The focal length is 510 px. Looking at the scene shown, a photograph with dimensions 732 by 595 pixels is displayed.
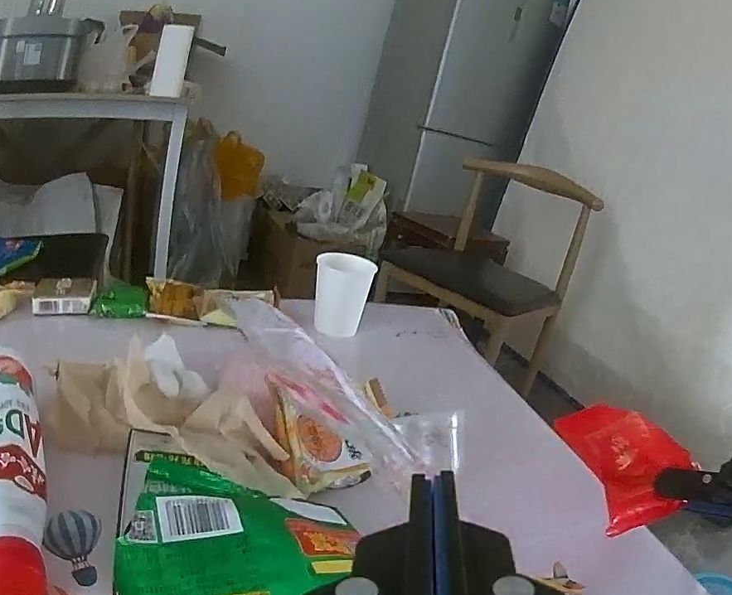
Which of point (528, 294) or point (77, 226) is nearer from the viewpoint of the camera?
point (528, 294)

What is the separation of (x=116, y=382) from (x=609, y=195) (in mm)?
1590

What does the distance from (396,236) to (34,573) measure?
5.215ft

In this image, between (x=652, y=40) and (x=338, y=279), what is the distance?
1.599 metres

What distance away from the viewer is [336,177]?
2.408 metres

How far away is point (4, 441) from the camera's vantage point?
230mm

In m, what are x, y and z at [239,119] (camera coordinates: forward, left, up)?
(2.201, 0.590, 0.822)

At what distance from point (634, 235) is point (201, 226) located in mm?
1429

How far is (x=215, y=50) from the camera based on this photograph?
1964 mm

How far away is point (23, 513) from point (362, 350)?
0.414 metres

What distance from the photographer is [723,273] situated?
3.777 feet

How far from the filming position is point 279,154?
7.630ft

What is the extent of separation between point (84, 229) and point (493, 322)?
1.306 meters

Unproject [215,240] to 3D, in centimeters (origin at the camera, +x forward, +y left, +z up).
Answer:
(177.0, 54.0, 21.1)

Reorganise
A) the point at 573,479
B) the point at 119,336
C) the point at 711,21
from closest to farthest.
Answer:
the point at 573,479, the point at 119,336, the point at 711,21

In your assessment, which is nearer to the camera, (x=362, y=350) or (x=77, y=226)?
(x=362, y=350)

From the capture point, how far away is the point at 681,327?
1.251 metres

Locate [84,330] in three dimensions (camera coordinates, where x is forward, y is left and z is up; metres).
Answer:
(0.489, 0.304, -0.025)

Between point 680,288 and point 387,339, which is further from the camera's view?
point 680,288

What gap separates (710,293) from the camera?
1.180m

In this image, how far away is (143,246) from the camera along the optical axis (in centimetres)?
179.0

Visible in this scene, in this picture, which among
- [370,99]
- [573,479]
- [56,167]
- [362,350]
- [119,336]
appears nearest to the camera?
[573,479]

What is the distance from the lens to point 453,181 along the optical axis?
2048 millimetres
